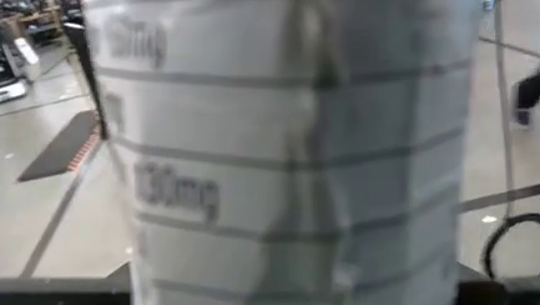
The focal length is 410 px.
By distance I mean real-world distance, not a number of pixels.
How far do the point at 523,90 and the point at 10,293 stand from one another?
2.84 metres

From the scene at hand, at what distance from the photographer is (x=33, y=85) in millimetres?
5277

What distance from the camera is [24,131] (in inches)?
148.10

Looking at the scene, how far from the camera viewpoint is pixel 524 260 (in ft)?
4.86

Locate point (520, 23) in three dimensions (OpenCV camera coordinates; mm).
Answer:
(2200, -1144, 3691)

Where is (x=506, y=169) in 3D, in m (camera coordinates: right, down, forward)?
(1.122, 0.077, 2.031)

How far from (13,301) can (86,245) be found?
2285mm

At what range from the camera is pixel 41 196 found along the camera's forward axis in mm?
2582

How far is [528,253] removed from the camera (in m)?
1.50

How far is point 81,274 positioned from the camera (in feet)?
6.14

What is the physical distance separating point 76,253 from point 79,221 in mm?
300

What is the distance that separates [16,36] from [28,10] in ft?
1.38

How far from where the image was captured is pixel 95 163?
2924 mm

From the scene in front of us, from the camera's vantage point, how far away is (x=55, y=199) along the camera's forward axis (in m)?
2.54

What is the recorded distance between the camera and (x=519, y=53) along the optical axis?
3152 millimetres

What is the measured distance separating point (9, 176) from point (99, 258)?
1.55m

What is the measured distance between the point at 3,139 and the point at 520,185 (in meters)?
4.11

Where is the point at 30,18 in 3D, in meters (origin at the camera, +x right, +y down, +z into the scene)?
(-3.186, -1.780, 4.987)
